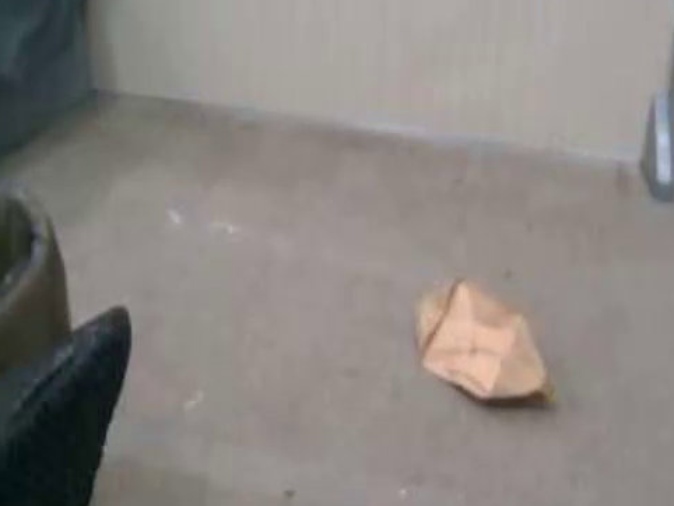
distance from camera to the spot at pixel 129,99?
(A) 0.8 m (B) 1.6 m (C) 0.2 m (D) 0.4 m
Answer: (B) 1.6 m
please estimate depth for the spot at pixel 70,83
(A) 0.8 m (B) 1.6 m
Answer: (B) 1.6 m
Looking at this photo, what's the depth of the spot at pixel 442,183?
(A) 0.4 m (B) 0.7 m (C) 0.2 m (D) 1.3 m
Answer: (D) 1.3 m
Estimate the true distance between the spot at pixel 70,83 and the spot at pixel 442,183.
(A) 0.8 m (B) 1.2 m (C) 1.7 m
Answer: (A) 0.8 m
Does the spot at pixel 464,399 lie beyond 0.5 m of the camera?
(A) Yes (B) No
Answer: (A) Yes
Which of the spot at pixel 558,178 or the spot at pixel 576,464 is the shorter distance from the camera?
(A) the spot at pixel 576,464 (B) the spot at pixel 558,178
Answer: (A) the spot at pixel 576,464
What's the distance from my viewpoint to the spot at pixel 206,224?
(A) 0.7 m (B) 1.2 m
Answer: (B) 1.2 m
